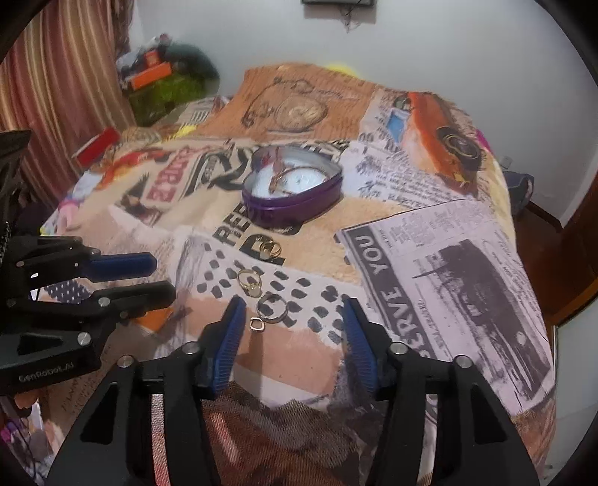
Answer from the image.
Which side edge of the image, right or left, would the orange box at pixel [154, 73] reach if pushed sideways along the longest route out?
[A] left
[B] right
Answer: B
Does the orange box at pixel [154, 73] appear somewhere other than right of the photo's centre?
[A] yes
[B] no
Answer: A
